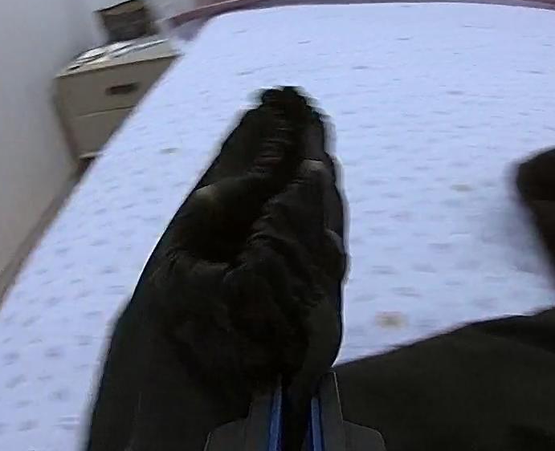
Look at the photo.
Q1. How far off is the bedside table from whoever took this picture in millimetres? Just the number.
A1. 1649

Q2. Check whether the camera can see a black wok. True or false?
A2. false

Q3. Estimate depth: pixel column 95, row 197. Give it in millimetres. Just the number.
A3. 655

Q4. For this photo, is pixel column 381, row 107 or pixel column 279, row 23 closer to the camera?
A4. pixel column 381, row 107

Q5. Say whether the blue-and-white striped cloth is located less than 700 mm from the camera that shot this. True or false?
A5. not in frame

